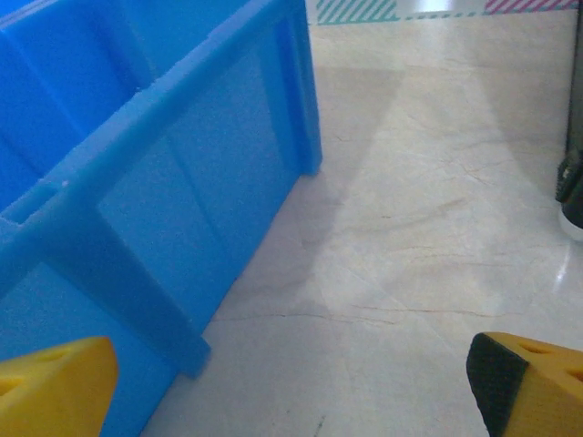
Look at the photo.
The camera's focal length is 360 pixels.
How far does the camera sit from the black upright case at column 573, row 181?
Roughly 15.6cm
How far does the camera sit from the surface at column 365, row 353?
Roughly 15.7cm
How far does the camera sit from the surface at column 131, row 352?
Roughly 12.9cm
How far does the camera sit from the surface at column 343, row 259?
Roughly 19.1cm
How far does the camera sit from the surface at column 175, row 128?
Roughly 11.8cm
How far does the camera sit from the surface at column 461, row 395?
Roughly 14.0cm
